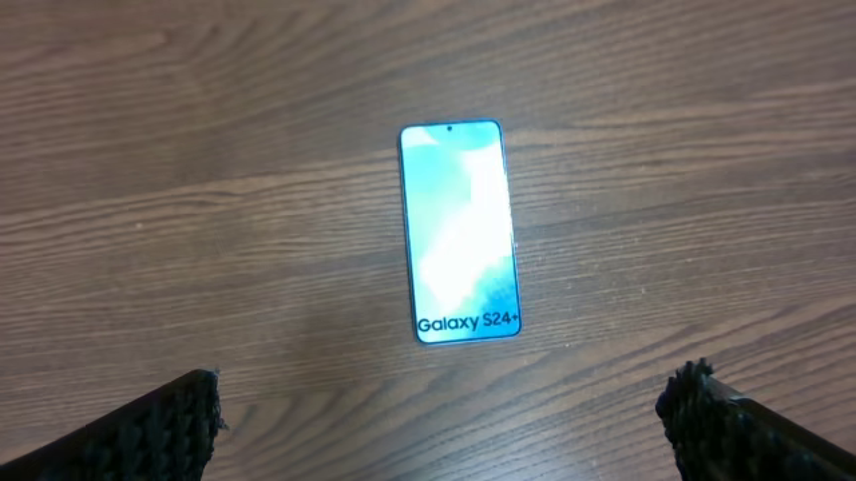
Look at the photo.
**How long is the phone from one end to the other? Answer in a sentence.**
Taking its longest dimension, the phone measures about 6.2 inches.

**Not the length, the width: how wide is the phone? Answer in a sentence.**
The phone has a width of 3.0 inches.

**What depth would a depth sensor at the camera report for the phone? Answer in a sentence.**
From the lens, the phone is about 12.2 inches away.

